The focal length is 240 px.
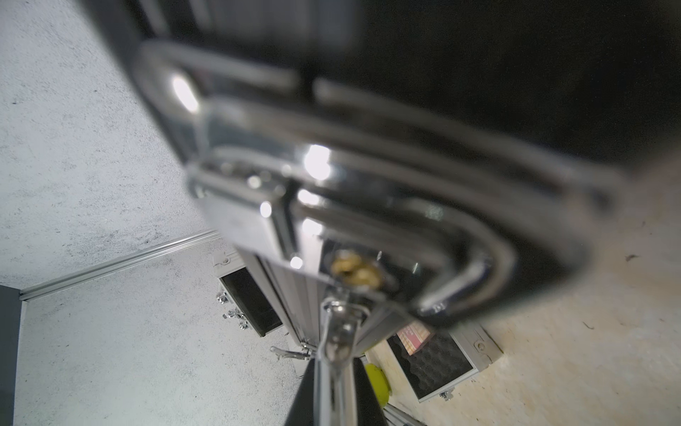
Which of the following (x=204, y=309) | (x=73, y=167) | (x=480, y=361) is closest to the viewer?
(x=480, y=361)

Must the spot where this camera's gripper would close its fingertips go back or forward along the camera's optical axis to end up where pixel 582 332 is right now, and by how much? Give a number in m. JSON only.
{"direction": "forward", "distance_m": 0.059}

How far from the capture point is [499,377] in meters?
0.236

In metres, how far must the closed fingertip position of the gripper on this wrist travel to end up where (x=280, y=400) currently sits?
0.772

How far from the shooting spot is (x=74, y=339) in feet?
2.320

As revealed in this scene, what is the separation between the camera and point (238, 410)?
689 mm

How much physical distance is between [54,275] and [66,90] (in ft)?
2.004

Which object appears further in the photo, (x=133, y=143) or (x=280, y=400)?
(x=280, y=400)

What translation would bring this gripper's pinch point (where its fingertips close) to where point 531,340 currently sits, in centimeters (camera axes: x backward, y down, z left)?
(-9.4, 3.4, -15.5)

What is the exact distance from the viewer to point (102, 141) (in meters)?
0.500

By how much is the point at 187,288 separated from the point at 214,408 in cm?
35.5

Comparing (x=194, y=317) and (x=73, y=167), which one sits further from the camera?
(x=194, y=317)

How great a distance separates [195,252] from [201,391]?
1.359ft

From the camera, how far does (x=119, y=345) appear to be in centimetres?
71.7

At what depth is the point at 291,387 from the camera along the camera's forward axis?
729mm

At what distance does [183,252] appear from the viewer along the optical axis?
2.815 ft

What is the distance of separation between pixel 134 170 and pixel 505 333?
30.43 inches

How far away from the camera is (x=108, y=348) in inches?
27.96

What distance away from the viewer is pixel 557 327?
16.8cm

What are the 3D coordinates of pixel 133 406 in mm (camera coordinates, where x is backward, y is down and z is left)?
(-663, 467, 570)

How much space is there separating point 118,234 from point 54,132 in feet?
1.130

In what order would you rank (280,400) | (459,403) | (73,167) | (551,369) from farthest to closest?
(280,400) → (73,167) → (459,403) → (551,369)

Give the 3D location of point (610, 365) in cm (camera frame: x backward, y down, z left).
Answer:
(-14.5, 7.9, -16.8)

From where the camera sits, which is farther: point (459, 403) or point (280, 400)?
point (280, 400)

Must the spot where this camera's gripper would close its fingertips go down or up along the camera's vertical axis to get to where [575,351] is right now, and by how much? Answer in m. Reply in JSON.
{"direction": "down", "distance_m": 0.028}

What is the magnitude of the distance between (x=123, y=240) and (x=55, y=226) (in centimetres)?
15.0

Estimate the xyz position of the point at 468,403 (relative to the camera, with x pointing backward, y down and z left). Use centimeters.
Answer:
(-30.3, 21.0, -16.8)
